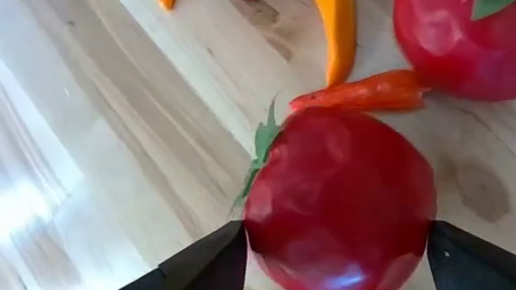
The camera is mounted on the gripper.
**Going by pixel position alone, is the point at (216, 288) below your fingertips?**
Yes.

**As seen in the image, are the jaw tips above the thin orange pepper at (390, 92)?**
No.

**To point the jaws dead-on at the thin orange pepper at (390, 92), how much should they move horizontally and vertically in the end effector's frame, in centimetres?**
To line the gripper up with the thin orange pepper at (390, 92) in its own frame, it should move 2.2 centimetres right and 3.7 centimetres up.

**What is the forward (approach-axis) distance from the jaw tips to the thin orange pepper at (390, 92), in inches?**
About 2.0 inches, forward only.

